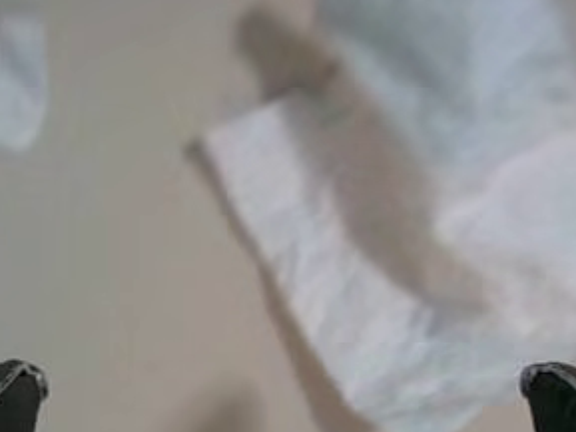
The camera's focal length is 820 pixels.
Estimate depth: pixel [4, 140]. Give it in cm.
21.8

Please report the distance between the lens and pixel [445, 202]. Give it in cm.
20.2

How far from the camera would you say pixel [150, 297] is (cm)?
20.6

